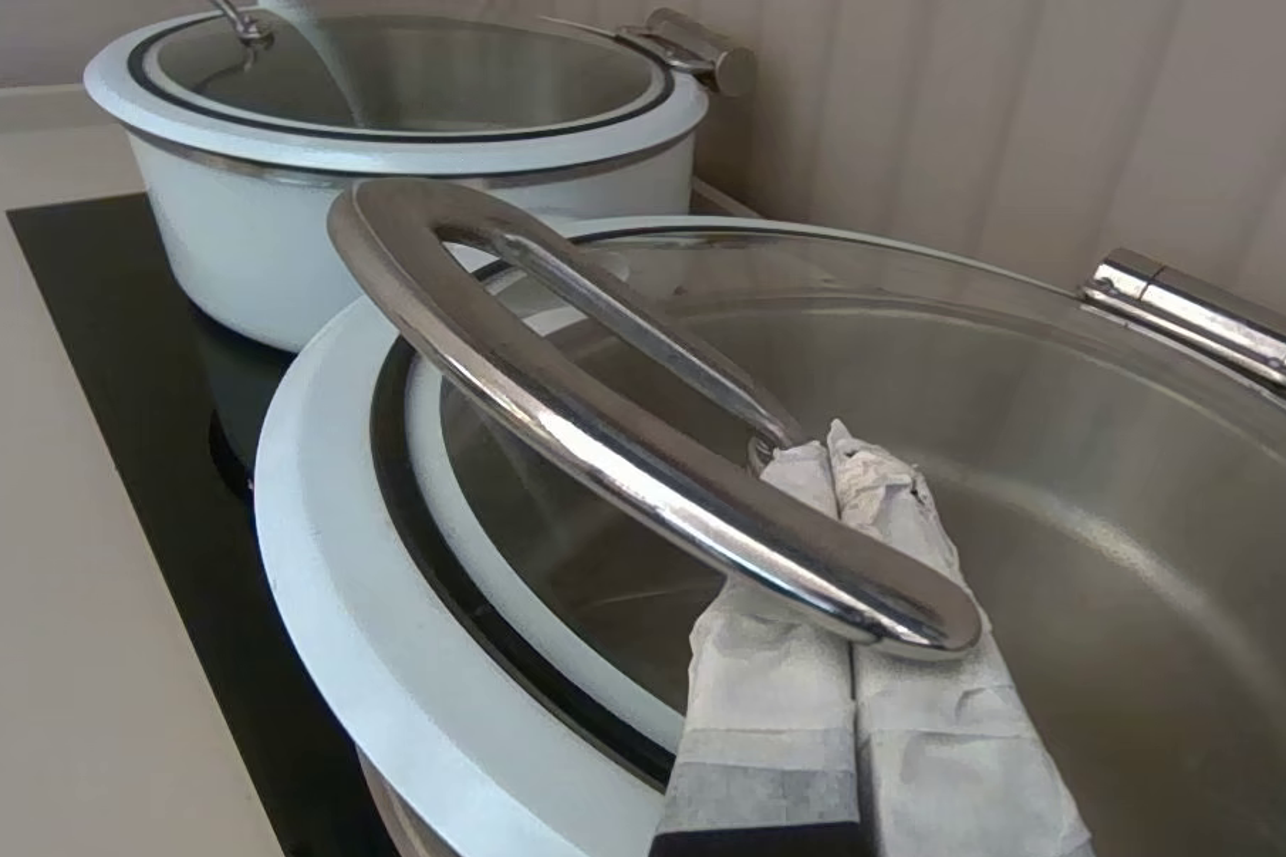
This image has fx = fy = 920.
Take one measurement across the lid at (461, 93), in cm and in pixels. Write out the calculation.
Actual size ≈ 31.4 cm
Edge pixels: (87, 81), (702, 102)
Size in pixels = √((702 − 87)² + (102 − 81)²) = 615 px
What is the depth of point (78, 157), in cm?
69.9
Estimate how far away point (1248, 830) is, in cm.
25.8
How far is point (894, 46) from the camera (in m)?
0.544
